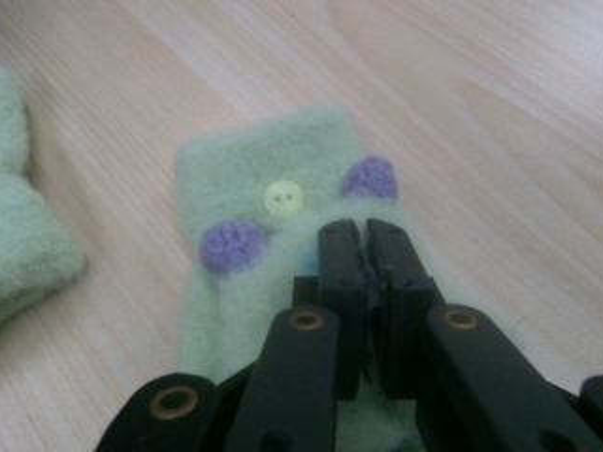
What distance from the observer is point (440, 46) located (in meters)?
0.156

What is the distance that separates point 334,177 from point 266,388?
78mm

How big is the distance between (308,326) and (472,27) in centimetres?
14.7

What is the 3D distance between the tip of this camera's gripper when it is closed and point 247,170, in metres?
0.040

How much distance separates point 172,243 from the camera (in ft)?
0.435

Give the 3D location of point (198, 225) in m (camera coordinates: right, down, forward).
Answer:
(-0.031, 0.000, 0.126)

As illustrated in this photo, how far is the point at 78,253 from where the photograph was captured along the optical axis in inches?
5.19

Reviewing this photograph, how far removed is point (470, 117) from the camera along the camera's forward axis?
0.465ft

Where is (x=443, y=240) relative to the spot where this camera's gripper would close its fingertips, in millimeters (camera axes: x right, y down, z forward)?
(30, -2, 13)

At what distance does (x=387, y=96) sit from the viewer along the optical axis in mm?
148

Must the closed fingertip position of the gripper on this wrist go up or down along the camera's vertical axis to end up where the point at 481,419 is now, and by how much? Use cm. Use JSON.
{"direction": "down", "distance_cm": 1.7}

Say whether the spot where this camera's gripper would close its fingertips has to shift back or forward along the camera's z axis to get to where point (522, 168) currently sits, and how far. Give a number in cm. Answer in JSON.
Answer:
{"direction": "forward", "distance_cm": 2.1}

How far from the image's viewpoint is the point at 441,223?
0.127m

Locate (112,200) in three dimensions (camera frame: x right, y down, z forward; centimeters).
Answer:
(-6.3, -0.9, 14.0)

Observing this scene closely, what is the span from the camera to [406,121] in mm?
143

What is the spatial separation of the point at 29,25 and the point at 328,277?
182 mm

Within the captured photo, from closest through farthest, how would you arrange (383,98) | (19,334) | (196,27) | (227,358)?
(227,358), (19,334), (383,98), (196,27)

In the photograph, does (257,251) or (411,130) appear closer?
(257,251)

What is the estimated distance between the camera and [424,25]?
0.161m

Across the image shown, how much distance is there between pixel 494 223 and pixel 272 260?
0.073 metres

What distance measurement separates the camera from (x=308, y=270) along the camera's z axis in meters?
0.099

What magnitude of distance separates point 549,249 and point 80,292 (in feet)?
0.473

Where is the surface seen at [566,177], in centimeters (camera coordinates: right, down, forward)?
(8.7, -1.6, 13.0)

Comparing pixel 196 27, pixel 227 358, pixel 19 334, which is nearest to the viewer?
pixel 227 358

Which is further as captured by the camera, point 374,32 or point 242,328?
point 374,32

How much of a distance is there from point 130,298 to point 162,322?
0.013 m
